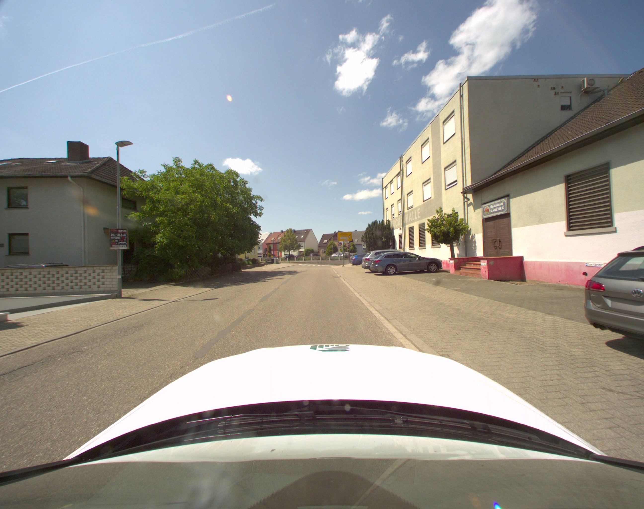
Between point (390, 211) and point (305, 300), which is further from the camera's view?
point (390, 211)

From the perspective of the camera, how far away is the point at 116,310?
26.0ft

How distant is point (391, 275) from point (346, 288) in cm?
567

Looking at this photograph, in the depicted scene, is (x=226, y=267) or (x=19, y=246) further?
(x=226, y=267)

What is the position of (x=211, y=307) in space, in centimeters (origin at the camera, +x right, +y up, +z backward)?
(-368, -171, -773)

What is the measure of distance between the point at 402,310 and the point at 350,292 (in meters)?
3.64

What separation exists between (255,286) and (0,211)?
640 inches

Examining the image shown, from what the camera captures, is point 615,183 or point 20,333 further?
point 615,183

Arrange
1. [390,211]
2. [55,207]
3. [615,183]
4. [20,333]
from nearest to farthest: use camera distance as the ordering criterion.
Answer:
[20,333] → [615,183] → [55,207] → [390,211]

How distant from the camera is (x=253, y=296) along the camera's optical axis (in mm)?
9069

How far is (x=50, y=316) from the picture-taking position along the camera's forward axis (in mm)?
7063

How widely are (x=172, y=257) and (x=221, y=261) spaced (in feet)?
23.1

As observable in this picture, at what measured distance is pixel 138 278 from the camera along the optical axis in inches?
606

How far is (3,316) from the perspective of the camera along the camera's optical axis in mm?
6597

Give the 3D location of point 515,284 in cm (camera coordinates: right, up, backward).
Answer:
(794, -129, -1013)

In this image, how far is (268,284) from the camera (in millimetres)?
13139

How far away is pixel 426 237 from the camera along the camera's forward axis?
66.9 feet

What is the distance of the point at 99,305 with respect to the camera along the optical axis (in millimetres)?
8749

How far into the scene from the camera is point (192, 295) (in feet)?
36.0

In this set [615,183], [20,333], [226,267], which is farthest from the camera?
[226,267]

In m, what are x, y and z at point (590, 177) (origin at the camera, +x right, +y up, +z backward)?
(9.01, 2.55, -8.22)

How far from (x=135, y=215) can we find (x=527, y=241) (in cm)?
2476

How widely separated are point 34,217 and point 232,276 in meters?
11.9
